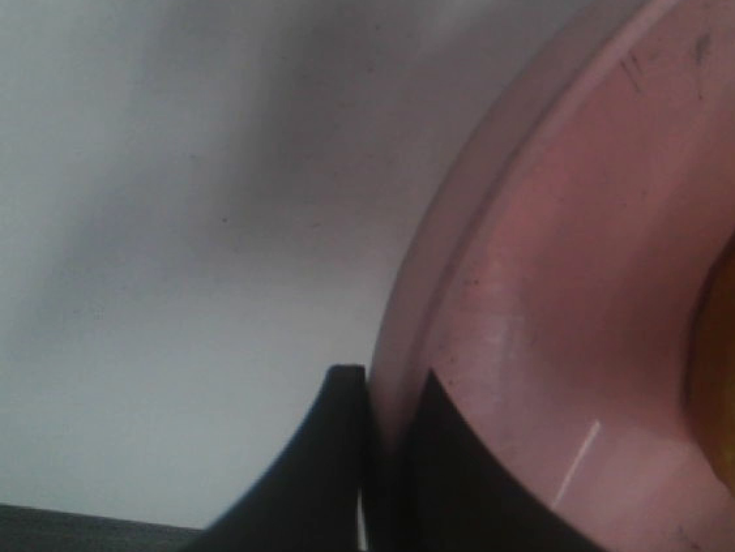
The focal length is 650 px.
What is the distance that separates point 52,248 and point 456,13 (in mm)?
127

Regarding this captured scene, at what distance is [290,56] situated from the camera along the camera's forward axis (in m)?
0.172

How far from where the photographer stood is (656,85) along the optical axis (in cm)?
10.4

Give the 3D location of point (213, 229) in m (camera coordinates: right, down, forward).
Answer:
(-0.043, -0.013, 0.182)

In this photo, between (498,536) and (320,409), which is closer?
(498,536)

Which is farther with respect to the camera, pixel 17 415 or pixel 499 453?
pixel 17 415

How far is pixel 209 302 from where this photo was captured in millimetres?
191

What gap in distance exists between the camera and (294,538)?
68 mm

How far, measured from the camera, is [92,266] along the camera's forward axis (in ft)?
0.572

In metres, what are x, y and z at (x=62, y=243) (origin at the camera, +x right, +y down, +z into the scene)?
(-0.078, -0.008, 0.169)

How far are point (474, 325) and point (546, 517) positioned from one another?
0.046 metres

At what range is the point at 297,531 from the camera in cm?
6.9

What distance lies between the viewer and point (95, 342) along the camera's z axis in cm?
18.3

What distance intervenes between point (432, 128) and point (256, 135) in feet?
0.178

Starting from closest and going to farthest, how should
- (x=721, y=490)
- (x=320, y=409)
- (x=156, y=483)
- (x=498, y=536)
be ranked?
(x=498, y=536), (x=320, y=409), (x=721, y=490), (x=156, y=483)

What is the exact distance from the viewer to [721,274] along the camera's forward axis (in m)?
0.127

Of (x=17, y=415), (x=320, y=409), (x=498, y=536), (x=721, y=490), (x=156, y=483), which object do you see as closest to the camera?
(x=498, y=536)

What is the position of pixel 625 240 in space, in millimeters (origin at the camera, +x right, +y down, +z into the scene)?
(46, -6, 117)

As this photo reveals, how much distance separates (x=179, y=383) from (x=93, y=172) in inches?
2.65

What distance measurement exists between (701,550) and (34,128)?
0.592 ft

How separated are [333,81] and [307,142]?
18 millimetres

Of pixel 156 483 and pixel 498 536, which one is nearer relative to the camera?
pixel 498 536

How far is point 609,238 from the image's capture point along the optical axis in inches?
4.55
